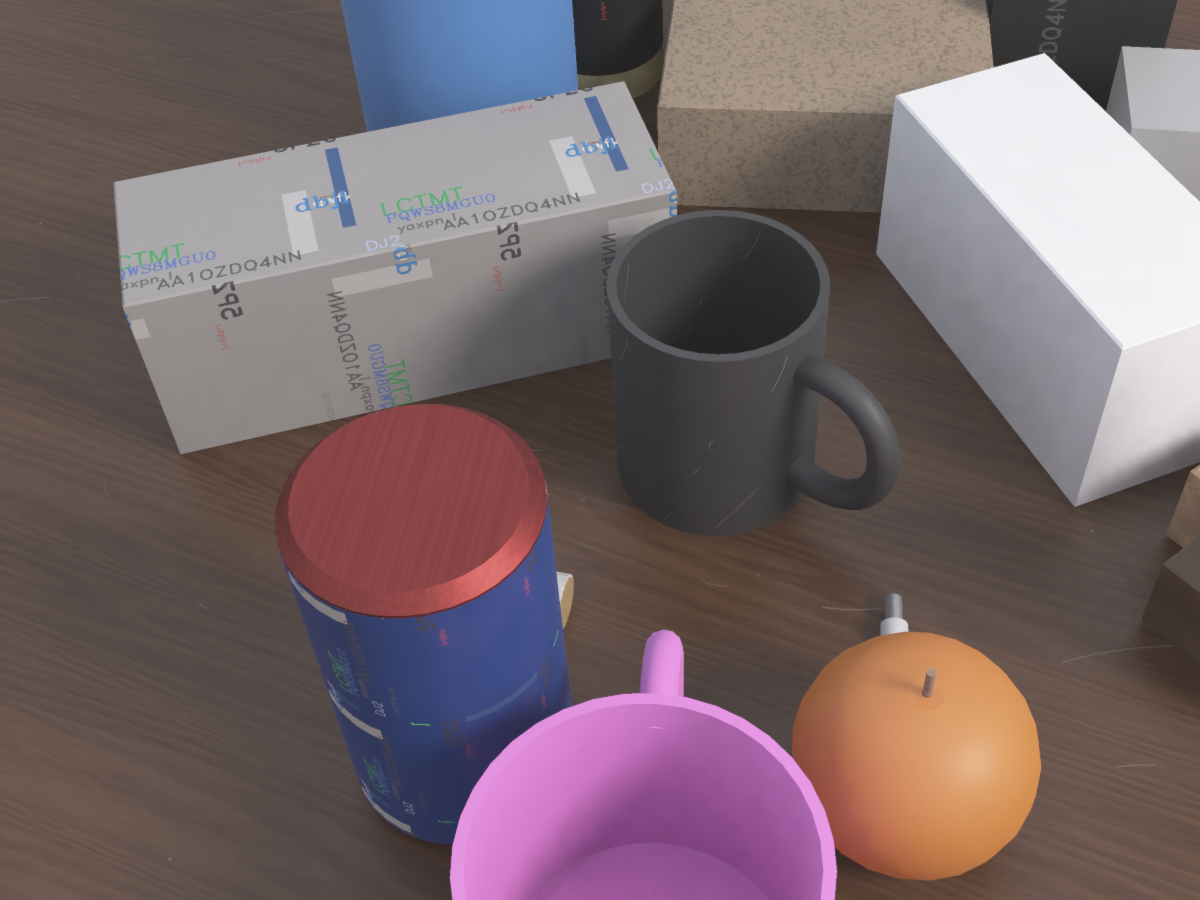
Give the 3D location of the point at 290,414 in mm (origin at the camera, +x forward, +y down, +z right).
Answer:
(534, -13, -111)

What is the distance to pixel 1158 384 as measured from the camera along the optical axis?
1.525 feet

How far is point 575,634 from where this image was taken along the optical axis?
47.6 cm

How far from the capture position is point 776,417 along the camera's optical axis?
46.2 cm

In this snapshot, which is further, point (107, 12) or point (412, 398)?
point (107, 12)

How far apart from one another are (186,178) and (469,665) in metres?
0.245

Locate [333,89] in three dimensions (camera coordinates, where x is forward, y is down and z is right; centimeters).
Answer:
(67.8, -16.3, -12.1)

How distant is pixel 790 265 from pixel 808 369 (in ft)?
0.155

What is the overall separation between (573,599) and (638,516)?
40 millimetres

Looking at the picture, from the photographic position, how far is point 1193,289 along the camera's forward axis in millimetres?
458

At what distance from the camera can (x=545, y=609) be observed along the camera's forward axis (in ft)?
1.228

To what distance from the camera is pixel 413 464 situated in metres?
0.365

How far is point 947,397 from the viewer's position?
536 mm

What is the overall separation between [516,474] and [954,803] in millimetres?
138

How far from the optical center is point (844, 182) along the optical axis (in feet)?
1.947

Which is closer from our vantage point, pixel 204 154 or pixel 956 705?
pixel 956 705

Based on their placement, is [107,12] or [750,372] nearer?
[750,372]
